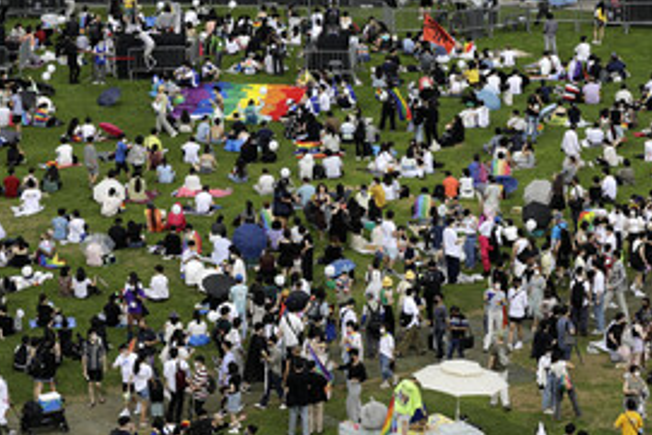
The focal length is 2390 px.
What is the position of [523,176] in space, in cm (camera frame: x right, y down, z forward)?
(474, -99, 5747)

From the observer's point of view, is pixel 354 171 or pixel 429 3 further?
pixel 429 3

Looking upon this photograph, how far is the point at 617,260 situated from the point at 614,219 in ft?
11.5

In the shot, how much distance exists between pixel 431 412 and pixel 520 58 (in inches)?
1006

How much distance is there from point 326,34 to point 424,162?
8.60 m

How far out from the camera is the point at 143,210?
54.2 meters

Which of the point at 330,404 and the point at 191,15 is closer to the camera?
the point at 330,404

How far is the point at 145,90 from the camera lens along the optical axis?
6366 cm

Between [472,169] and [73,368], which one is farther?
[472,169]

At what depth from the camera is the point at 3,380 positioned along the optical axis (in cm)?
4071

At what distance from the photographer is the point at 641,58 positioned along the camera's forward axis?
222 ft

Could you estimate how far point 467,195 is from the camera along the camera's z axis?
5505cm

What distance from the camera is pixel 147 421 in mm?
42995

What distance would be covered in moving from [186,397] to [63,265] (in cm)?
807

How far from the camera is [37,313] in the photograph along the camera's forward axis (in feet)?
155

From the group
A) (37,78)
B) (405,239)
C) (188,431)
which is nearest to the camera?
(188,431)

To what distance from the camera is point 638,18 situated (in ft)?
235

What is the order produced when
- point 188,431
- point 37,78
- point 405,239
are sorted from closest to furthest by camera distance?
point 188,431 → point 405,239 → point 37,78

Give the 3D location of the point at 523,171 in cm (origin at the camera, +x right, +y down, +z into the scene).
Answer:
(476, -111, 5778)

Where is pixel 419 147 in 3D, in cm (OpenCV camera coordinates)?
(227, -169, 5799)

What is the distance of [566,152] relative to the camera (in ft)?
189

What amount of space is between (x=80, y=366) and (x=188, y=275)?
15.9ft

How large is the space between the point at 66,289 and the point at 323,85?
1471 cm
